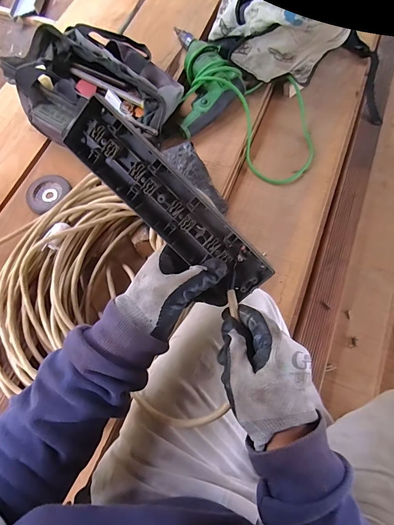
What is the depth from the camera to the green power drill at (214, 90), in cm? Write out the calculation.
Edges: (183, 30), (189, 139)
Physical size parallel to the image plane ~ 24.2 cm
Apparent size = sqrt((189 - 183)**2 + (139 - 30)**2) = 109 px
Focal length ~ 330 px
Distance = focal length * physical size / apparent size = 330 * 24.2 / 109 = 73.3 cm
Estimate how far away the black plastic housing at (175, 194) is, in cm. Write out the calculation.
Edges: (75, 120), (246, 296)
Physical size parallel to the image plane ~ 24.9 cm
Apparent size = sqrt((246 - 75)**2 + (296 - 120)**2) = 245 px
Distance = focal length * physical size / apparent size = 330 * 24.9 / 245 = 33.5 cm
